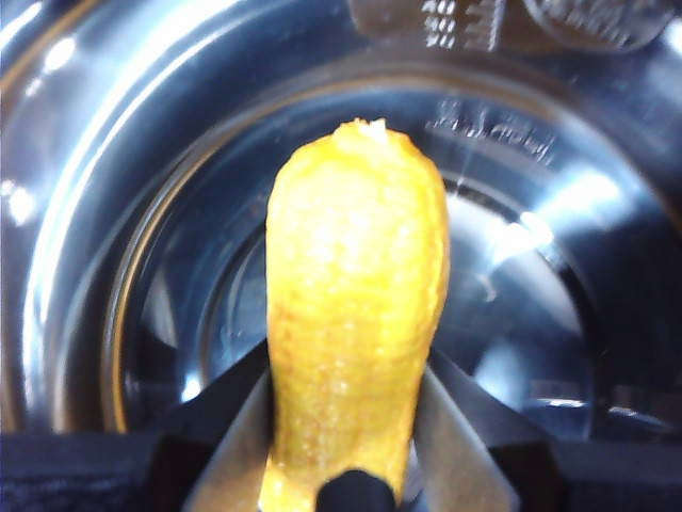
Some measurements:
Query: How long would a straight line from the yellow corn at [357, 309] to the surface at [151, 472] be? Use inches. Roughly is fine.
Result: About 2 inches.
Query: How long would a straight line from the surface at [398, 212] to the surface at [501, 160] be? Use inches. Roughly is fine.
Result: About 3 inches.
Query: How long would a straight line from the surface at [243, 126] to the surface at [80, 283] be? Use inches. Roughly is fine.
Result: About 3 inches.
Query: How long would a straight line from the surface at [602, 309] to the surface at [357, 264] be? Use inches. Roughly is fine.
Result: About 5 inches.
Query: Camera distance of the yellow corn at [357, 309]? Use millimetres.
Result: About 91 millimetres.
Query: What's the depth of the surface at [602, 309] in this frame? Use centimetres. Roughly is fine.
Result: About 17 centimetres.
